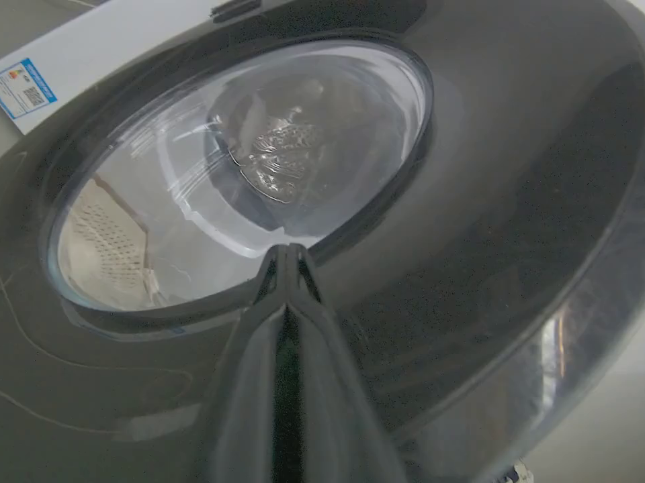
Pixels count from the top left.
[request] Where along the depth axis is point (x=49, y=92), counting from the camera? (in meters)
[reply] 0.48
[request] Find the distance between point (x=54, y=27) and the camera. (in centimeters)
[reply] 52
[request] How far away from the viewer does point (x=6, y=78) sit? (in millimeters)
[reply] 474
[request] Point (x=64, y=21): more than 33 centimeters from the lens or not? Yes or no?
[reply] yes
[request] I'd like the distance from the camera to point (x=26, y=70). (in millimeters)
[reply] 472
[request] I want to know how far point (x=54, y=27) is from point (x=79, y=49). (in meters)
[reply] 0.16
